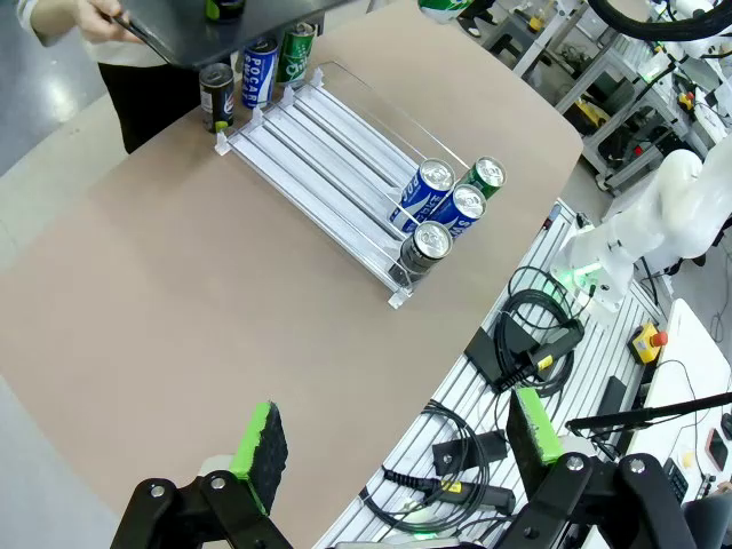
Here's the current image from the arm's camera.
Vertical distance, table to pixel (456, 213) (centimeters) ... 13.1
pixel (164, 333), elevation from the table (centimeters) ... 0.0
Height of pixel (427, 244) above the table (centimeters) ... 12.4
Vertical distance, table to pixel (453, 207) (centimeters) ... 13.3
